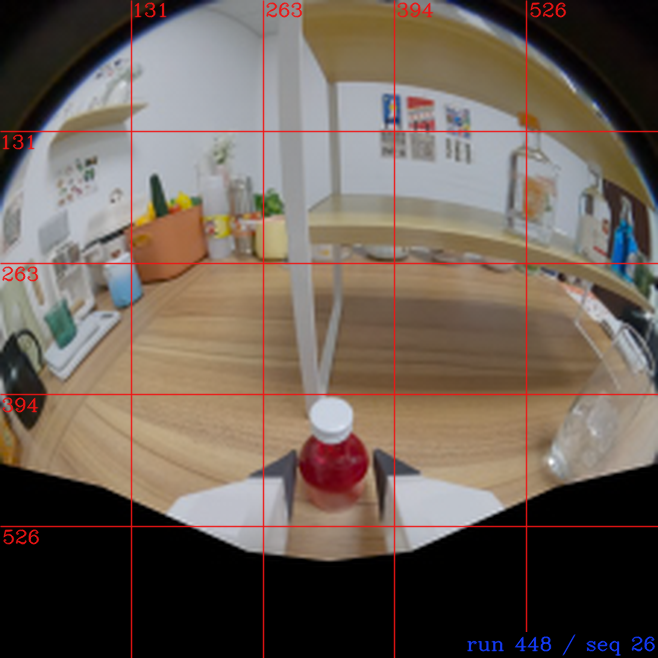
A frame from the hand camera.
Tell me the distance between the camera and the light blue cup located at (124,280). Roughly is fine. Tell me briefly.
Somewhere near 386 millimetres.
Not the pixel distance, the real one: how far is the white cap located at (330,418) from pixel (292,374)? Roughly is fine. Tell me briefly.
Close to 164 millimetres.
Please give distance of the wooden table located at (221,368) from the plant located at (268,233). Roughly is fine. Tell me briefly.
About 345 millimetres apart.
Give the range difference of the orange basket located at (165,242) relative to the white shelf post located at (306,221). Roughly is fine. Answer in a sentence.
The gap is 331 millimetres.
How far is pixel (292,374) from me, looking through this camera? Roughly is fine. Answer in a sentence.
Its depth is about 259 millimetres.
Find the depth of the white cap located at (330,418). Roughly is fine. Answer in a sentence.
The white cap located at (330,418) sits about 99 millimetres away.
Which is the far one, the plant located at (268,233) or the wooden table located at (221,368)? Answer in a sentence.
That would be the plant.
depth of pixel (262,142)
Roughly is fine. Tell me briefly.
Approximately 1496 millimetres.
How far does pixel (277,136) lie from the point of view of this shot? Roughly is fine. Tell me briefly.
Depth: 1466 millimetres.
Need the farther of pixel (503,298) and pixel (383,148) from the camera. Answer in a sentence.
It's pixel (383,148).
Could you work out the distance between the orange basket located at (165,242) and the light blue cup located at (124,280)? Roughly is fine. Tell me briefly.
Around 126 millimetres.
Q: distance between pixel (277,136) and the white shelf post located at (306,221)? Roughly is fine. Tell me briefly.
Just about 1970 millimetres.
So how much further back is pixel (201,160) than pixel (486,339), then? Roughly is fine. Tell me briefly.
About 658 millimetres.
